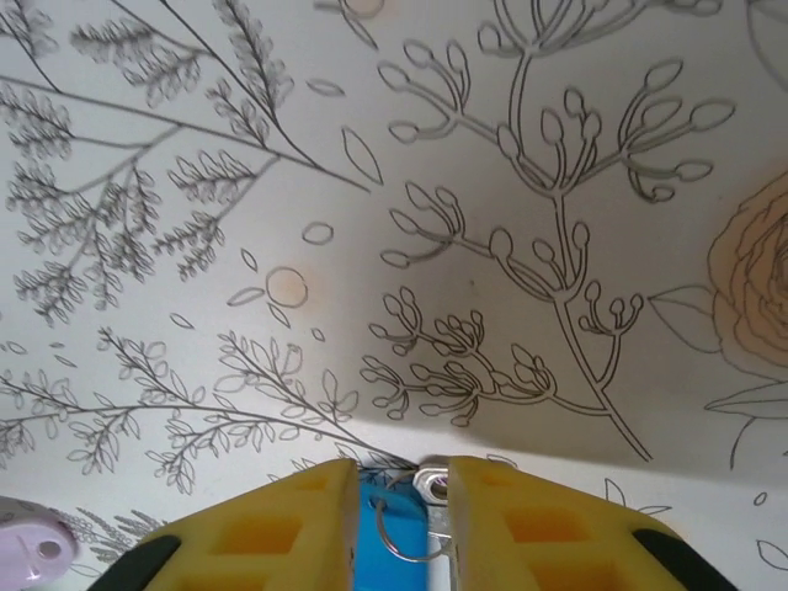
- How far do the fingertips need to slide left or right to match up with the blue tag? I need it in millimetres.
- 5 millimeters left
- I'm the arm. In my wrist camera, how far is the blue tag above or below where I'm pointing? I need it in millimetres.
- 36 millimeters down
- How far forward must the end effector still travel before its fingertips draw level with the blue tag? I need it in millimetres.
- About 6 millimeters
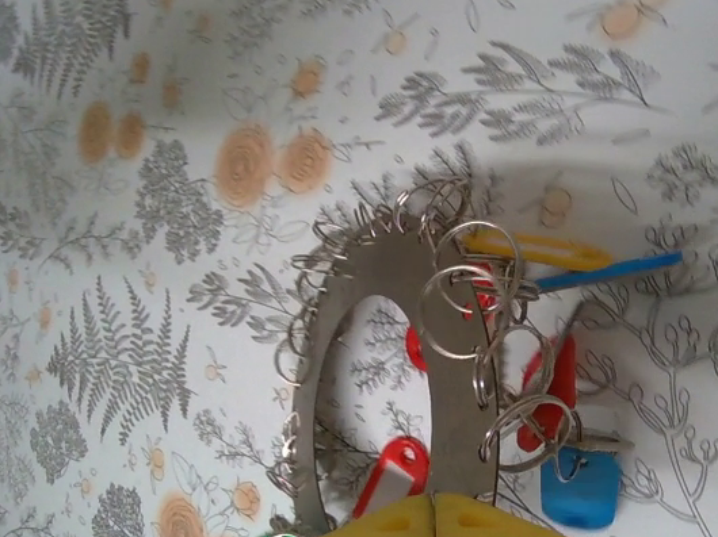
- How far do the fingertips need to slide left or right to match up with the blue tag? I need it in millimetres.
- 47 millimeters right
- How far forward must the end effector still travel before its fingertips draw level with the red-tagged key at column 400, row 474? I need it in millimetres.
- About 90 millimeters
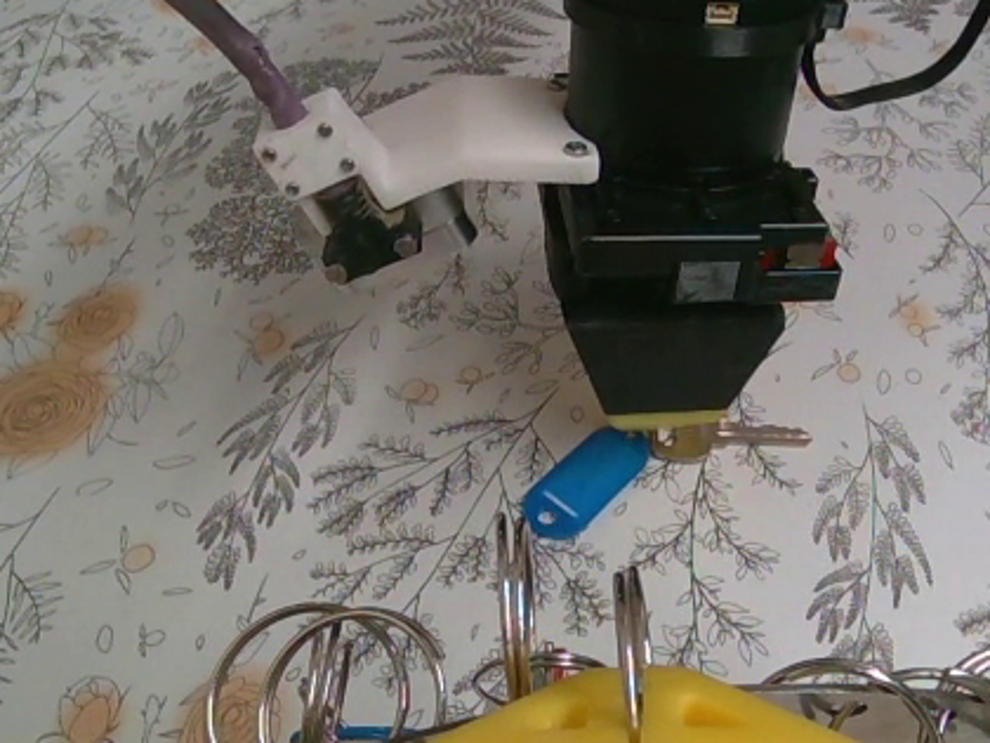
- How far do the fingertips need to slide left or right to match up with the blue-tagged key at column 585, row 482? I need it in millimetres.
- 12 millimeters left
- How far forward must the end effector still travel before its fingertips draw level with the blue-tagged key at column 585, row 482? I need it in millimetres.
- About 170 millimeters
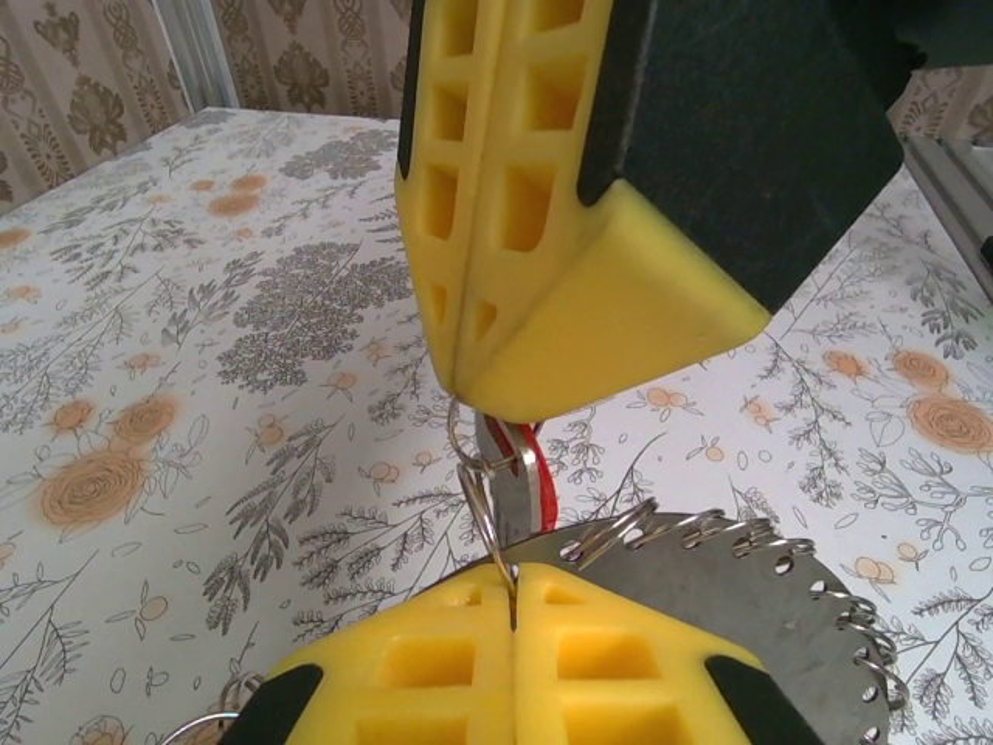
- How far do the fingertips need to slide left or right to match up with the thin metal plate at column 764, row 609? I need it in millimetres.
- 46 millimeters right
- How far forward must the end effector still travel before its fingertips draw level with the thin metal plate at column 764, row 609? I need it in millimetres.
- About 11 millimeters
